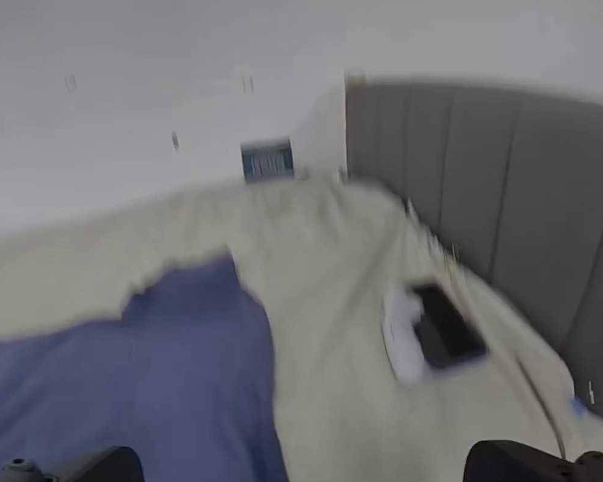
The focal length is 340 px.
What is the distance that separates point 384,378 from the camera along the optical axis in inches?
14.62

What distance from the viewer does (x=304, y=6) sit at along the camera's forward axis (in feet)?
3.327

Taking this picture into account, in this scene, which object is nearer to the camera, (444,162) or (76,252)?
(444,162)

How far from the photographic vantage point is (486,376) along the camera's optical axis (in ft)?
1.137

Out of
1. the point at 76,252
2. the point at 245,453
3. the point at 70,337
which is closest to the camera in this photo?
the point at 245,453

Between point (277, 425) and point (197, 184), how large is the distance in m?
1.018

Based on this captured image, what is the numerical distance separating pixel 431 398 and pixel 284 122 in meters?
1.045

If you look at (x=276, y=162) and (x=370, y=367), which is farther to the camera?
(x=276, y=162)

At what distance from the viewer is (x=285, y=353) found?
1.376 feet

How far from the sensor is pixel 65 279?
65.4cm

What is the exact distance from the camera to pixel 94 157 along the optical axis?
1.072m

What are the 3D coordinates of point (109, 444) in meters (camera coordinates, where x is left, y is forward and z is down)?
(0.219, 0.301, 0.220)

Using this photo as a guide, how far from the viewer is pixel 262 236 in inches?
28.48

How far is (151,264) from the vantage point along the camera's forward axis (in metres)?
0.673

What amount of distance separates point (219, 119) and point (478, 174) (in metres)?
0.908

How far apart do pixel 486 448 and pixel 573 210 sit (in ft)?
1.120

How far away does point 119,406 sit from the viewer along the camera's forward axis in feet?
1.152

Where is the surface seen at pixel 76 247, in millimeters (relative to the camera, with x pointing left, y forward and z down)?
(616, 820, 0)

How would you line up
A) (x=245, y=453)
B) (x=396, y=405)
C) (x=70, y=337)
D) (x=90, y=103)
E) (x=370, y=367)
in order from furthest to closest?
(x=90, y=103)
(x=70, y=337)
(x=370, y=367)
(x=396, y=405)
(x=245, y=453)

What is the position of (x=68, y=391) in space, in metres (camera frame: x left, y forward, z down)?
(0.321, 0.369, 0.195)

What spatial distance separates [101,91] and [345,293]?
1068 mm

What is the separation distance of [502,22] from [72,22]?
162.5 cm

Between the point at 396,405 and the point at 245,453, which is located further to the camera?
the point at 396,405
